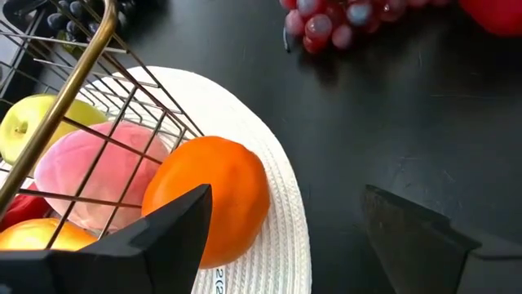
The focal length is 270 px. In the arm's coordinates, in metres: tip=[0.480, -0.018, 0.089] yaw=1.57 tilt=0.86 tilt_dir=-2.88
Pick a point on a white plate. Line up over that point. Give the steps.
White plate: pixel (277, 203)
Going straight down, the gripper lands at: (311, 226)
Error right in the picture ~ -0.021 m
Error up in the picture ~ 0.016 m
Picture right, in the arm's axes = (cos(yaw), sin(yaw)) = (cos(1.57), sin(1.57)) = (0.001, 1.000)
Picture up, in the arm's axes = (-sin(yaw), cos(yaw)) = (-1.000, 0.001)
Move = error right * picture right + error up * picture up = -0.021 * (0.001, 1.000) + 0.016 * (-1.000, 0.001) = (-0.016, -0.021) m
Goal = tip + move = (0.480, -0.018) + (-0.016, -0.021) = (0.464, -0.039) m
Length of the move = sqrt((-0.016)**2 + (-0.021)**2) = 0.026 m
Lined up before the move (within 0.02 m)? 0.026 >= 0.02, so no
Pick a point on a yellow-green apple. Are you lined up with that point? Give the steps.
Yellow-green apple: pixel (29, 122)
Going straight down, the gripper lands at: (311, 226)
Error right in the picture ~ -0.194 m
Error up in the picture ~ 0.075 m
Picture right, in the arm's axes = (cos(yaw), sin(yaw)) = (cos(1.57), sin(1.57)) = (0.001, 1.000)
Picture up, in the arm's axes = (-sin(yaw), cos(yaw)) = (-1.000, 0.001)
Move = error right * picture right + error up * picture up = -0.194 * (0.001, 1.000) + 0.075 * (-1.000, 0.001) = (-0.075, -0.194) m
Goal = tip + move = (0.480, -0.018) + (-0.075, -0.194) = (0.405, -0.212) m
Length of the move = sqrt((-0.075)**2 + (-0.194)**2) = 0.208 m
Lined up (within 0.02 m)? 0.208 >= 0.02, so no
